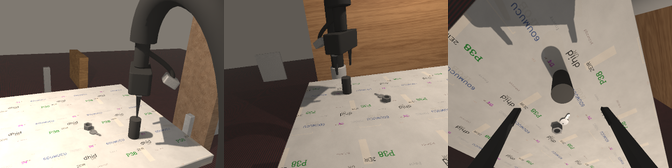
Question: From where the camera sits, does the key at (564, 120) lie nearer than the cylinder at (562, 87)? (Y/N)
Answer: N

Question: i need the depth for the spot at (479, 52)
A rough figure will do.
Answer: 168 millimetres

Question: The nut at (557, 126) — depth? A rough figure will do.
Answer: 245 millimetres

